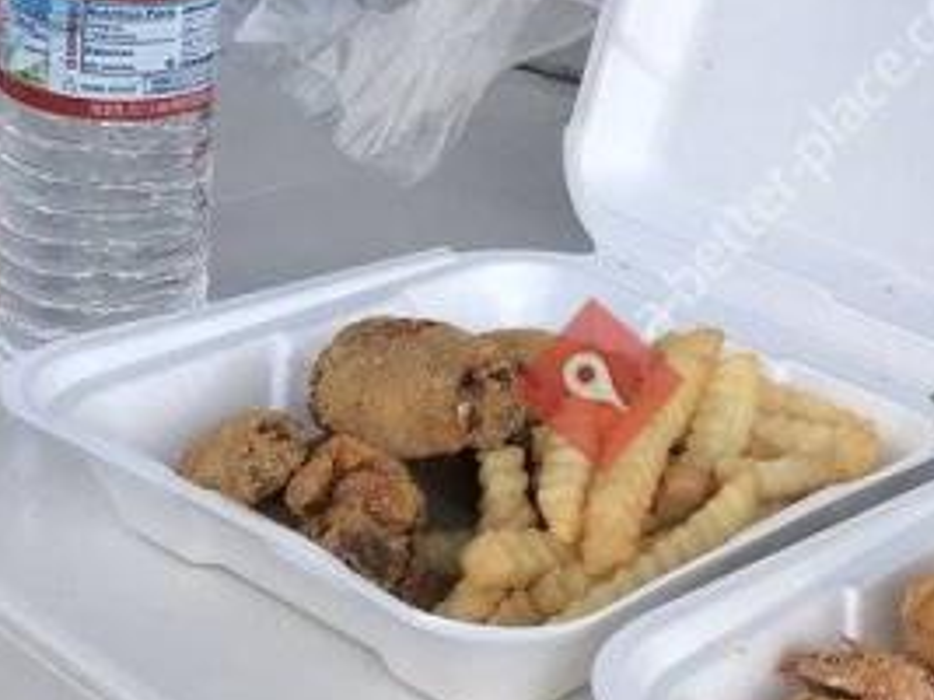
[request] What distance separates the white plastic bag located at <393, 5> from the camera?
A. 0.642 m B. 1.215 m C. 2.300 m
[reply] B. 1.215 m
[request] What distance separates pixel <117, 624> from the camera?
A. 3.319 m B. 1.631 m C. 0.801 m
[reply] C. 0.801 m
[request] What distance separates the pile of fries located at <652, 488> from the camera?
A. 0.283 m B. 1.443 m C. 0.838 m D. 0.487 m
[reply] C. 0.838 m
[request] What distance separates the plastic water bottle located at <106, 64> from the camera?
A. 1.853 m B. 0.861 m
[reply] B. 0.861 m
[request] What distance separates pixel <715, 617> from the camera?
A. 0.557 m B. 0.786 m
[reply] B. 0.786 m
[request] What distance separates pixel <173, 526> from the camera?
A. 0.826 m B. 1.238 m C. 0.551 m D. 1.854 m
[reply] A. 0.826 m
